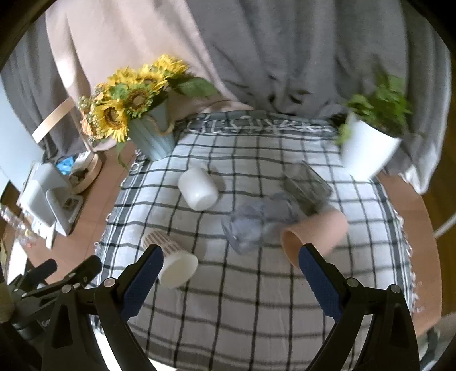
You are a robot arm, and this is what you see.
Calculate the distance from the plain white cup seen at column 198, row 190 to the black-and-white checked cloth seen at column 242, row 285. About 18 centimeters.
Please work out how wide the plain white cup seen at column 198, row 190 is. About 7 centimeters.
Could you figure out which of the pinkish-tan cup seen at column 313, row 231 and the green leafy plant is farther away? The green leafy plant.
Need the closer of the plain white cup seen at column 198, row 190 and the black-and-white checked cloth to the camera. The black-and-white checked cloth.
